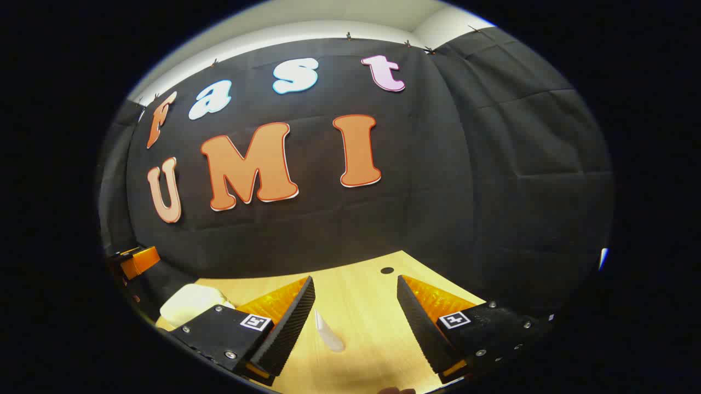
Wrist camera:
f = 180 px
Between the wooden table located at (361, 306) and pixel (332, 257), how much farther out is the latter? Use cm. 25.4
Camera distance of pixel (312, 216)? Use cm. 64.7
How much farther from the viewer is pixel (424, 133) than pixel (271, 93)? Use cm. 19.9
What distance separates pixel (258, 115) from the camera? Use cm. 51.4
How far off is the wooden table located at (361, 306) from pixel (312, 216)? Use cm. 40.4
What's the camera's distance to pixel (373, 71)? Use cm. 58.6
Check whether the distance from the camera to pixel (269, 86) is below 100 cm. yes
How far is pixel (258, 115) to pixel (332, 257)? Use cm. 72.0
